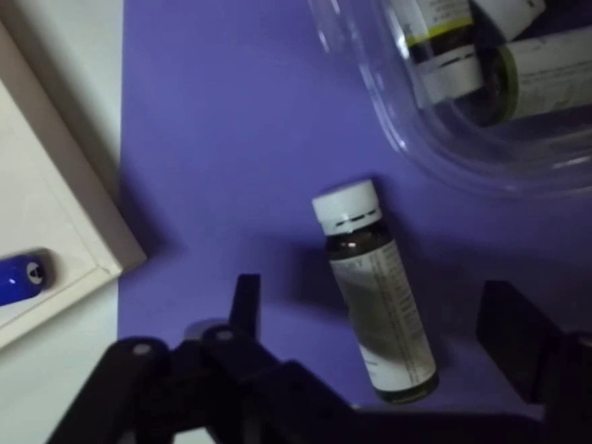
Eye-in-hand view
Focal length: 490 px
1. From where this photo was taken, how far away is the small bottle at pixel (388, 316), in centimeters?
About 16.7 centimeters.
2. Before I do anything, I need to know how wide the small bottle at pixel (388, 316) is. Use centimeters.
About 2.2 centimeters.
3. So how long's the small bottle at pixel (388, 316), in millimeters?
About 79 millimeters.
